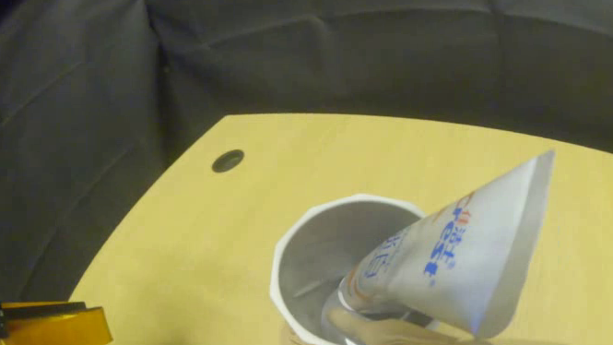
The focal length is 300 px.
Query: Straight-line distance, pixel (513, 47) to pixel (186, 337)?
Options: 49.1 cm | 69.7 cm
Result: 69.7 cm
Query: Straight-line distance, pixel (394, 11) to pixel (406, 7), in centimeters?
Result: 2.3 cm.
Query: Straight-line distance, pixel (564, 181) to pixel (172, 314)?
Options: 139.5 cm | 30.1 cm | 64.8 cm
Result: 64.8 cm
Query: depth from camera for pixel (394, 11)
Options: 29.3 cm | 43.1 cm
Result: 43.1 cm
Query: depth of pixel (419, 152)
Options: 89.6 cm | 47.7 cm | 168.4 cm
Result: 47.7 cm
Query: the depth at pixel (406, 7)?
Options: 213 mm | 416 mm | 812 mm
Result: 416 mm
